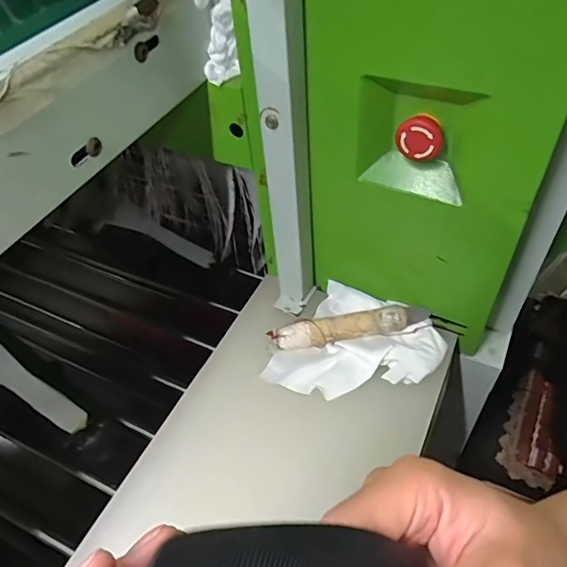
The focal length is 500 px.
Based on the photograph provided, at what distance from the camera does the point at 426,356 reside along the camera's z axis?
1.640ft

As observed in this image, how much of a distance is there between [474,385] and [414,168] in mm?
287

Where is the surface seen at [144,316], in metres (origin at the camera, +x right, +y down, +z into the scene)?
(-0.176, 0.043, 0.641)

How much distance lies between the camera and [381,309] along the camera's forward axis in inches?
21.19

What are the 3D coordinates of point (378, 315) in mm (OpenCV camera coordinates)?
(101, 34, 533)

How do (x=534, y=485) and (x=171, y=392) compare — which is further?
(x=534, y=485)

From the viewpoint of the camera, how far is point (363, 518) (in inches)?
7.60

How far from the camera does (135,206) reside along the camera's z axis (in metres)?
0.673

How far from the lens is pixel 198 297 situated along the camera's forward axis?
66.9 centimetres

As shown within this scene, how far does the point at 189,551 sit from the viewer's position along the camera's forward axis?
14.2 cm

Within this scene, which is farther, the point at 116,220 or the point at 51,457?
the point at 116,220

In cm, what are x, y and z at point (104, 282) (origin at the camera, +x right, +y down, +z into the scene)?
(-23.2, -0.1, 65.5)

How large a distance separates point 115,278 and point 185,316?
10.6 cm

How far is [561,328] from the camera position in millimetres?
772

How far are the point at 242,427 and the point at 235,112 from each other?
0.315 metres

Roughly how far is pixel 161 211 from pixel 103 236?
0.096m

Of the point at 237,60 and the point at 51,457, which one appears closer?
the point at 237,60

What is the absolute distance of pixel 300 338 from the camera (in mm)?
534

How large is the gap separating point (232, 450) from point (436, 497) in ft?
1.128

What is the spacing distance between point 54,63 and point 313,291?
0.367m

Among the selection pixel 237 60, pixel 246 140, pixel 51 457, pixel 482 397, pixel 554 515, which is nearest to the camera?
pixel 554 515

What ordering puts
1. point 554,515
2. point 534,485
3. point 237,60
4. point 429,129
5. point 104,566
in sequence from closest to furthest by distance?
point 104,566
point 554,515
point 429,129
point 237,60
point 534,485

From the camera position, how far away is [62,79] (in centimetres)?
31.9
